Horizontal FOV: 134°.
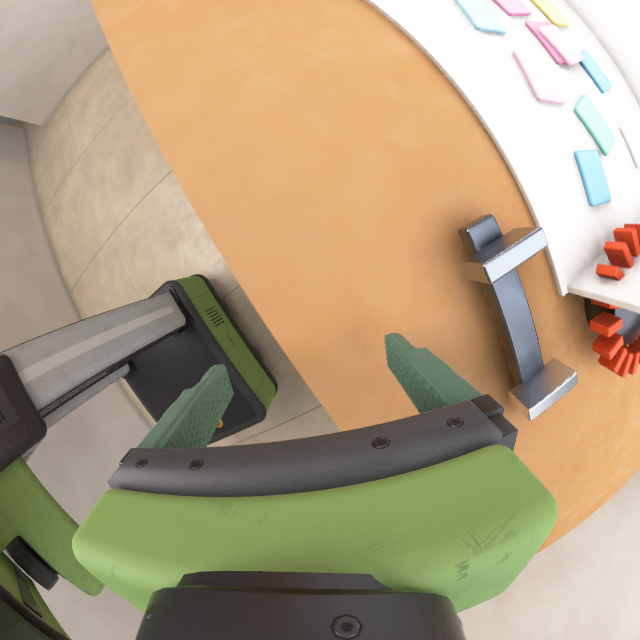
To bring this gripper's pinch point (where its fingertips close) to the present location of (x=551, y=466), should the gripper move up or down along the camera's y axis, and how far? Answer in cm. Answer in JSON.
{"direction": "down", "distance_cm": 16.9}

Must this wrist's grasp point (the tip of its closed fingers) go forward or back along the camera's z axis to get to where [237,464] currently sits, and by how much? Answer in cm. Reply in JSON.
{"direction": "back", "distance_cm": 12.0}

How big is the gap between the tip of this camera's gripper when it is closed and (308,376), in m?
0.044

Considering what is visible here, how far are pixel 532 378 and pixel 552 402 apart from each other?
30 mm

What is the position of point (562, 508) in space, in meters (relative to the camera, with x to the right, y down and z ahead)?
(0.438, 0.340, 0.267)

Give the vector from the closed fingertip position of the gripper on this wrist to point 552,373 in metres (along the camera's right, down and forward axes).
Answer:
(0.200, 0.012, -0.018)

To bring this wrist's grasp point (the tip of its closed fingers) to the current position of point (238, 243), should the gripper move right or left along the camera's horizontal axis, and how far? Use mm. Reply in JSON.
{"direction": "left", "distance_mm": 54}

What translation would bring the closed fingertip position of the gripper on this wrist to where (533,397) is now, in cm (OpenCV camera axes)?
(17.6, 2.9, -2.1)

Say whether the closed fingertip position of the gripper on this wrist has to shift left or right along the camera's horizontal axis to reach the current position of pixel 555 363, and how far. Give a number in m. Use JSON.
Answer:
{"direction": "right", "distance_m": 0.209}

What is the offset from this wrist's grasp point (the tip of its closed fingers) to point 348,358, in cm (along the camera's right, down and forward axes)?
(3.2, -0.1, 3.5)

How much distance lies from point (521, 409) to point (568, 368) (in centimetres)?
5.4

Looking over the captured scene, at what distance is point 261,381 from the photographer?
943 millimetres

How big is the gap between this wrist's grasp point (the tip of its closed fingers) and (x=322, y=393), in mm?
55

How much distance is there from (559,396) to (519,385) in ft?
0.126

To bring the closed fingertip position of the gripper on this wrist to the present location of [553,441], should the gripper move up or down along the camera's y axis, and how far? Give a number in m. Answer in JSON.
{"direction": "down", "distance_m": 0.120}

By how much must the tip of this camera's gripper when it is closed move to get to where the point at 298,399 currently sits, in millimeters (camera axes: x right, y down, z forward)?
(-82, 308, 949)

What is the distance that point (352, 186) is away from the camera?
18.4 centimetres

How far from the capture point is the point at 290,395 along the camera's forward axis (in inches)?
44.48

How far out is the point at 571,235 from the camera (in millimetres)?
167

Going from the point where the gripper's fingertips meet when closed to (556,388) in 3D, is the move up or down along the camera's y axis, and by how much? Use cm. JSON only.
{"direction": "down", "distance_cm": 2.1}
